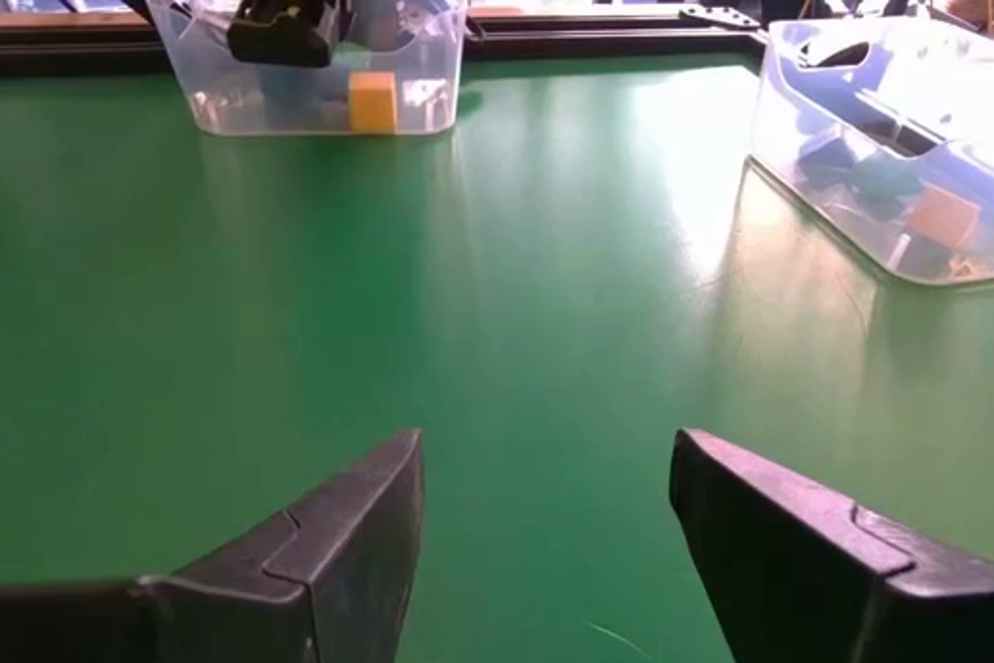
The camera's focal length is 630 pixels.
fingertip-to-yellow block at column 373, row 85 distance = 0.387 m
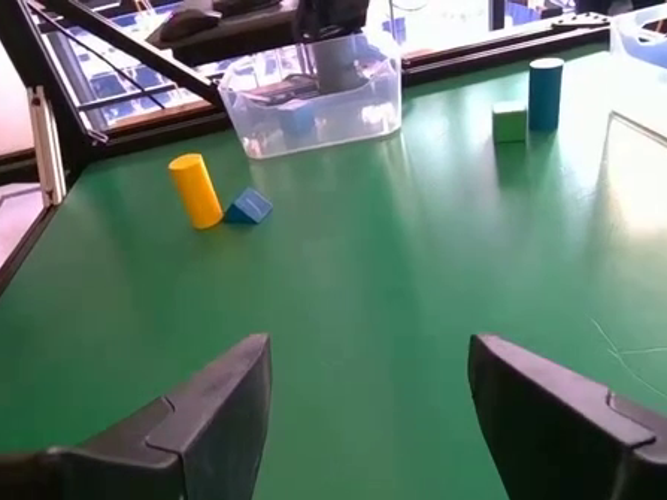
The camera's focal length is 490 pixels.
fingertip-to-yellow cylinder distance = 0.351 m
